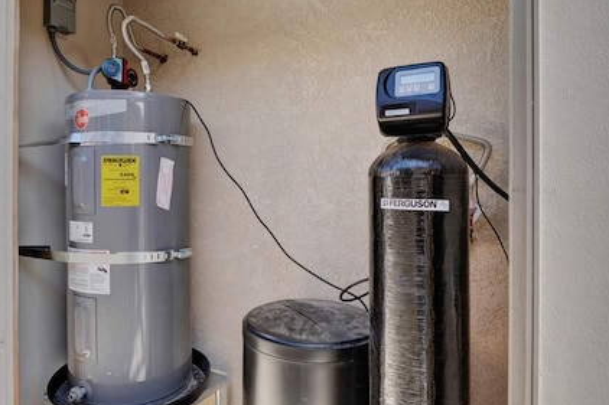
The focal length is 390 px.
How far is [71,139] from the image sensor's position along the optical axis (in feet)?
4.64

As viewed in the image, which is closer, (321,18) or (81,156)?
(81,156)

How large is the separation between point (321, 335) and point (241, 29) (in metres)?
1.39

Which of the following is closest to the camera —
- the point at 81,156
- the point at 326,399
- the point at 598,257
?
the point at 598,257

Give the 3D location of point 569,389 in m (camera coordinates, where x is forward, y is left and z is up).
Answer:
(0.66, -0.39, -0.28)

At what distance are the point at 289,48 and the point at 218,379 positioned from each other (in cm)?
155

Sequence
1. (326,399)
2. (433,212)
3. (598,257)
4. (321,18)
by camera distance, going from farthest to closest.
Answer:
(321,18) > (326,399) > (433,212) > (598,257)

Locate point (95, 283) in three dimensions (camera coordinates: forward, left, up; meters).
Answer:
(1.42, 0.81, -0.31)

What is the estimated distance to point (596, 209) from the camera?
646mm

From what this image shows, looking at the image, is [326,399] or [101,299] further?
[101,299]

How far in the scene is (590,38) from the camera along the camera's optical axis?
65cm

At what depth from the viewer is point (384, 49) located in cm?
156

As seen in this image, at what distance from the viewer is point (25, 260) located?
1.61 meters

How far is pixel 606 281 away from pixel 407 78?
22.4 inches

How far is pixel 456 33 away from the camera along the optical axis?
4.76 feet

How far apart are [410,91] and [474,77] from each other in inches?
23.2

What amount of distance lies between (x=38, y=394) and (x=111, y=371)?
1.92 feet

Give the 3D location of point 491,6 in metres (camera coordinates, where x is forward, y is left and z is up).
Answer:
(1.40, -0.61, 0.66)

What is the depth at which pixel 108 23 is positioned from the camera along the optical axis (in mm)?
1887

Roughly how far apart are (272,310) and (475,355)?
705 mm

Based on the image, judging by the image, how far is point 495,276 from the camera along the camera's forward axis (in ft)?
4.65

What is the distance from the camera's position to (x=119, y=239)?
55.7 inches

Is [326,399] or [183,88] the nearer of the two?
[326,399]
